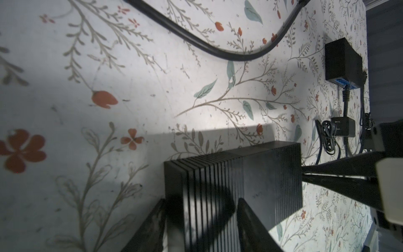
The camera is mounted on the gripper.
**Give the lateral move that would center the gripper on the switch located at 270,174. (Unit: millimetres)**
About 60mm to the right, I think.

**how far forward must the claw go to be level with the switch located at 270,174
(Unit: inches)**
1.1in forward.

